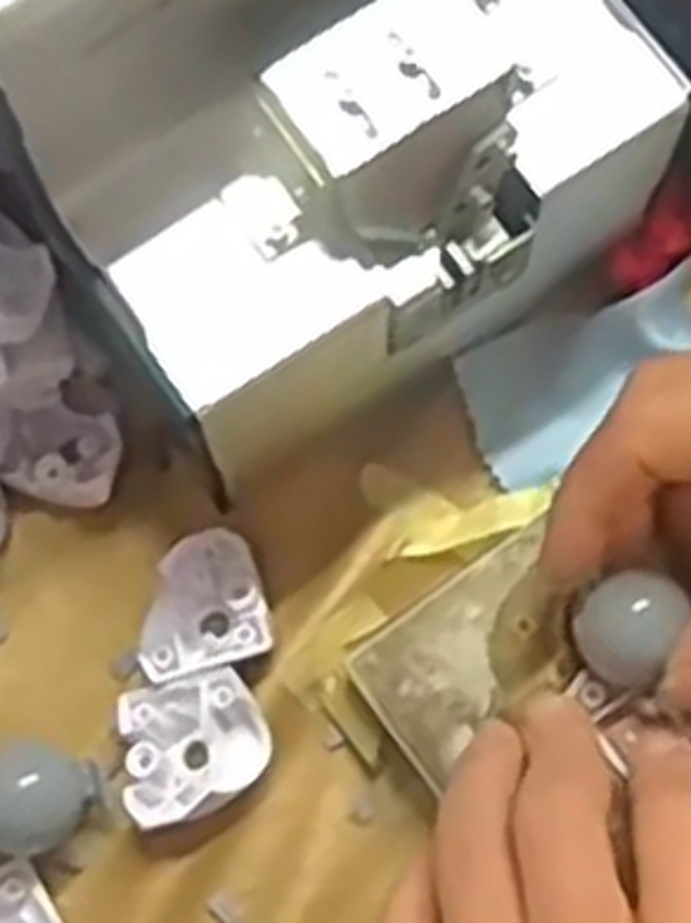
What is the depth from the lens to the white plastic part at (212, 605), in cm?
37.4
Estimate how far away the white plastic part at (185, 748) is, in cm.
36.5
